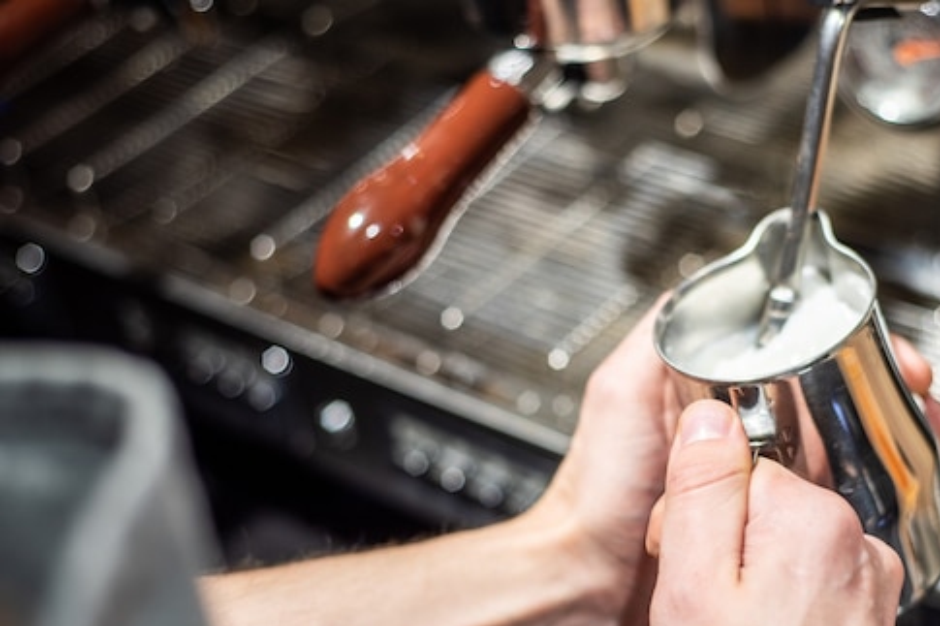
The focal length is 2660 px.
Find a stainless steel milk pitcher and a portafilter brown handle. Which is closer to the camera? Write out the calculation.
Stainless steel milk pitcher: at (818, 388), depth: about 80.6 cm
Portafilter brown handle: at (423, 183), depth: about 90.8 cm
Comparison: 80.6 < 90.8
Answer: stainless steel milk pitcher
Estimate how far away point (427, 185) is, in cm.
90.8
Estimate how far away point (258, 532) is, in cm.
127.6
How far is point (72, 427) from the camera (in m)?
0.571
